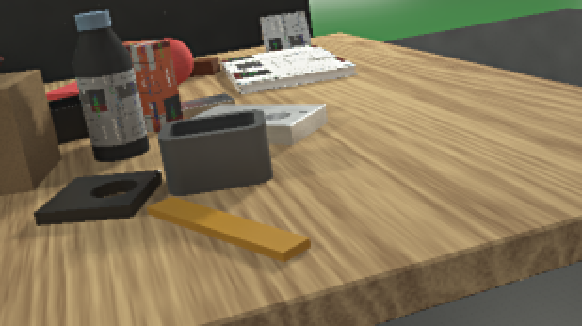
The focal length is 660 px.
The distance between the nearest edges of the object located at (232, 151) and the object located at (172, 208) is 16 mm.
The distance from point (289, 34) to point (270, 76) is 272 mm.
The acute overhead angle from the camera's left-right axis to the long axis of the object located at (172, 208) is 46 degrees.
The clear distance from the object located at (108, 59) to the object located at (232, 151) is 85 mm.
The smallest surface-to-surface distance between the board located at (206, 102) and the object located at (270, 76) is 30 mm.
